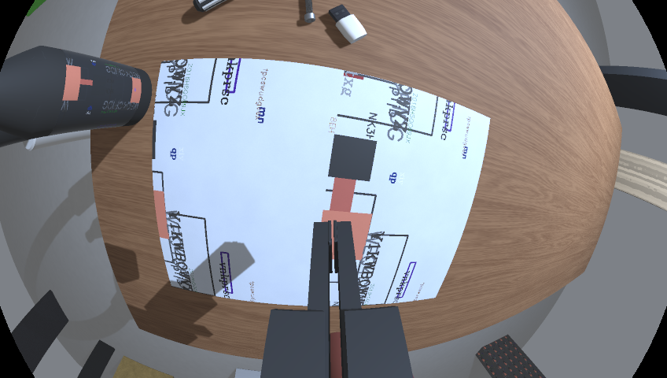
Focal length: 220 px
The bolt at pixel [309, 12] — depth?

around 4.7 in

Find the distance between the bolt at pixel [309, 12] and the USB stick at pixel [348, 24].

around 1.2 in

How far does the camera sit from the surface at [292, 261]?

around 7.0 in

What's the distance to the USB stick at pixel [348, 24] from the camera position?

around 4.9 in

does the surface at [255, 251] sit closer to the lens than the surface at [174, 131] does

nope

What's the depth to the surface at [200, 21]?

around 4.4 in

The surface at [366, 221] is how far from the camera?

around 7.0 in

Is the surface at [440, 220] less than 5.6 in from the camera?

nope

